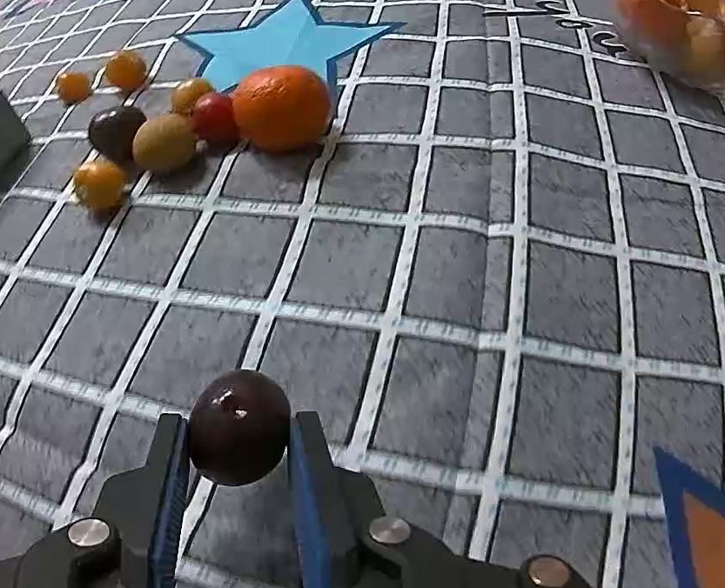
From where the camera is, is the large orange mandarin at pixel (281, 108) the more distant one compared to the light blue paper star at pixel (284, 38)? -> No.
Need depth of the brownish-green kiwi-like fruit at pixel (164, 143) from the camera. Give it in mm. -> 202 millimetres.
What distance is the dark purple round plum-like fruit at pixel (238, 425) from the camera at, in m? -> 0.111 metres.
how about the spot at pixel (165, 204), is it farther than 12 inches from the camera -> No.
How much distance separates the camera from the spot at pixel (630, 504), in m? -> 0.128 metres.
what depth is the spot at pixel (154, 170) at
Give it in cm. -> 20.8 centimetres.
